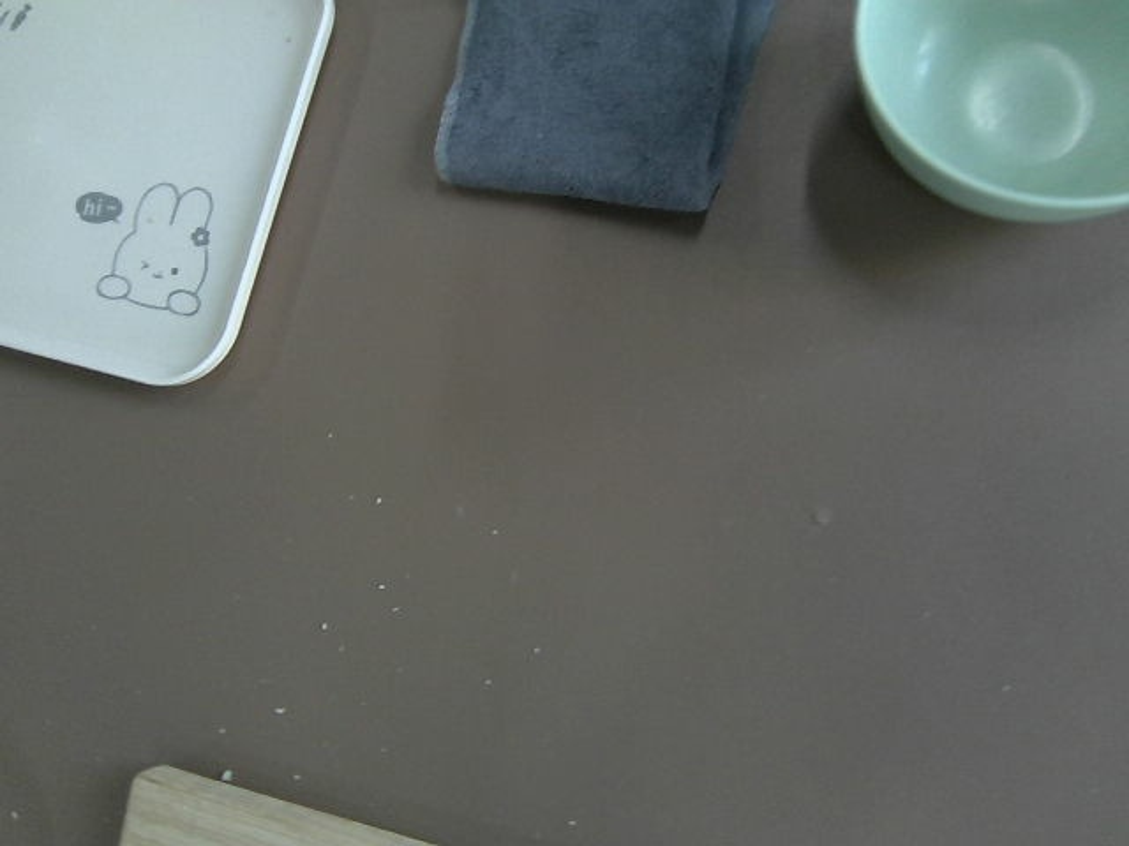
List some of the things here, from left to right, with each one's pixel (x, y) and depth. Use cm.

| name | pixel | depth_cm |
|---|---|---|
| white tray | [147, 147] | 40.9 |
| gray cloth | [634, 103] | 34.8 |
| green bowl | [1008, 110] | 31.8 |

